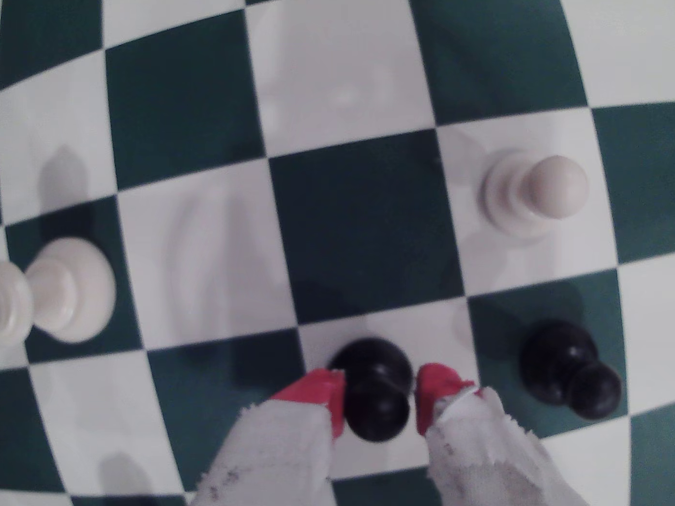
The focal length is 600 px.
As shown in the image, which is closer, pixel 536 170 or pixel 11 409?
pixel 536 170

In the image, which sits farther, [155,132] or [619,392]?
[155,132]

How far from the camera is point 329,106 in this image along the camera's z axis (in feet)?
0.421

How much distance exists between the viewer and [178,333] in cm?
13.2

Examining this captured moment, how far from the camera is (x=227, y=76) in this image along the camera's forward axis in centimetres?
12.9

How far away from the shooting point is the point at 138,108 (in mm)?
131

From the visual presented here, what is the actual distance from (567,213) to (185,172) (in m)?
0.082

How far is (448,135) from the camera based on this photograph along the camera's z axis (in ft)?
0.417

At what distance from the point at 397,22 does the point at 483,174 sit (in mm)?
40

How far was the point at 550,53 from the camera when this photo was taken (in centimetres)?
12.5

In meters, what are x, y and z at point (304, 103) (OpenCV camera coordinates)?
(-0.008, -0.033, 0.128)

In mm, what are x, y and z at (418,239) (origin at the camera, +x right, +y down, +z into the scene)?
(17, -3, 128)

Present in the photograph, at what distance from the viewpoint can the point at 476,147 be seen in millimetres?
127

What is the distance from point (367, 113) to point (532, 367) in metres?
0.066

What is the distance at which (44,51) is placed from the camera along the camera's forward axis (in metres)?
0.131

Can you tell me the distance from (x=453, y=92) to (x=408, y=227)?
1.26 inches

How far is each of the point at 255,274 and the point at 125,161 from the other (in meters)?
0.042

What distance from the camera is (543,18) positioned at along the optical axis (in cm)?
12.4

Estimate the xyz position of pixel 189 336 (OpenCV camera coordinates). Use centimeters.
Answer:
(-3.4, 1.9, 13.2)

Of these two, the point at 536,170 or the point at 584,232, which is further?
the point at 584,232

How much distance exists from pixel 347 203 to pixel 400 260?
17 mm
